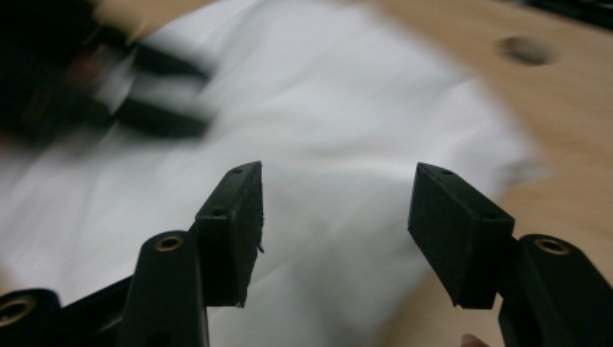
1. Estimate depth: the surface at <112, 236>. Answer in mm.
188 mm
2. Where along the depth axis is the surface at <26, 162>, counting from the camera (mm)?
219 mm
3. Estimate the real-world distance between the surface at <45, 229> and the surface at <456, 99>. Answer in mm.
311 mm
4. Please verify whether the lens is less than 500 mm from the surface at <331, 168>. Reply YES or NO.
YES
